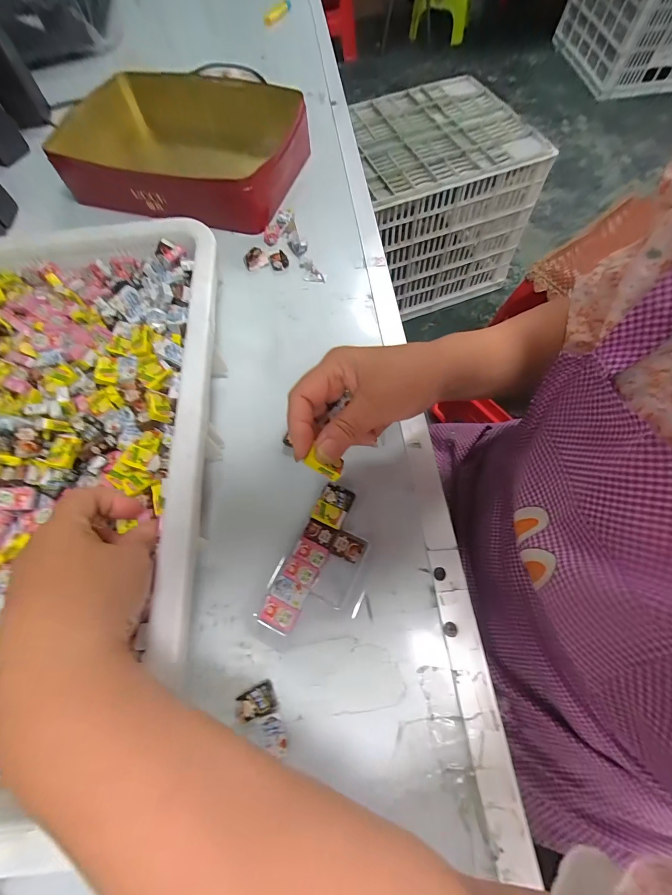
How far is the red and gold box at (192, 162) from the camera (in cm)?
46.5
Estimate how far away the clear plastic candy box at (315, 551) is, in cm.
27.7
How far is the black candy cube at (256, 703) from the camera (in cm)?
24.2
